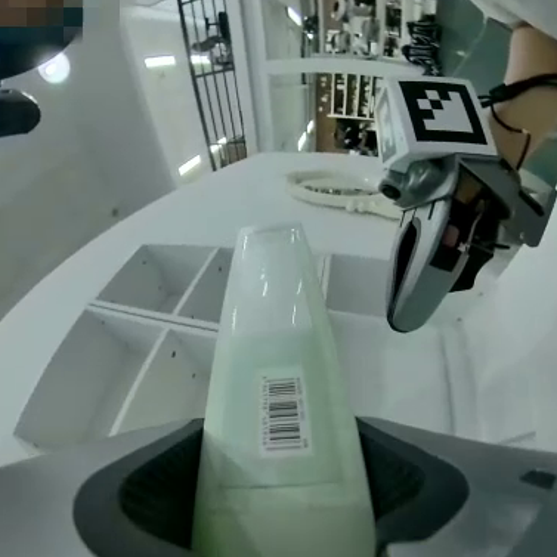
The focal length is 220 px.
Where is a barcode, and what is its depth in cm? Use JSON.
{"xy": [284, 430], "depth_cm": 8.6}
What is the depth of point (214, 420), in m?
0.094
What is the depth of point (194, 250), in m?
0.657
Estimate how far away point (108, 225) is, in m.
3.815
